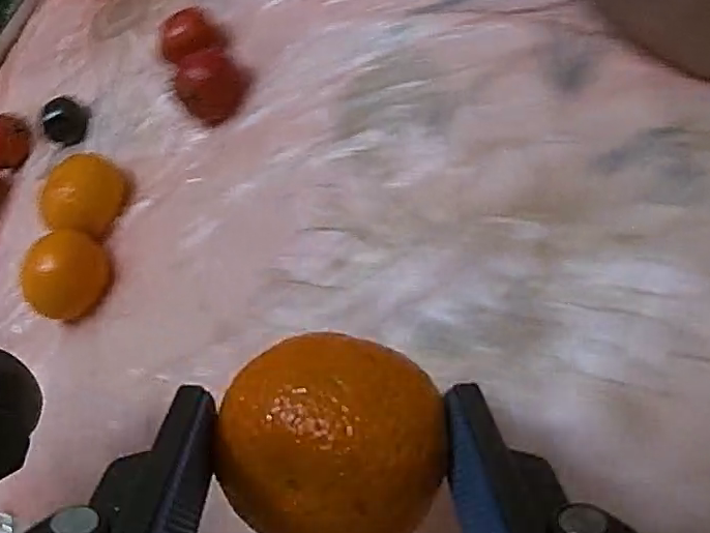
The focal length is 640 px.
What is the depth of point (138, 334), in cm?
23.8
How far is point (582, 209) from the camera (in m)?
0.173
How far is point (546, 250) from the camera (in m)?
0.172
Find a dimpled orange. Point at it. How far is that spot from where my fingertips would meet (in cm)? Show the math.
Where the fingertips would meet: at (333, 410), depth ≈ 12.9 cm
Dimpled orange: at (330, 444), depth ≈ 9.7 cm
Forward = object depth - fingertip depth = 9.7 - 12.9 = -3.2 cm
Right of the fingertips ≈ -0.1 cm
Down from the fingertips ≈ -0.3 cm
Distance = sqrt(forward^2 + right^2 + down^2) = sqrt((-3.2)^2 + (-0.1)^2 + (-0.3)^2) = 3.2 cm
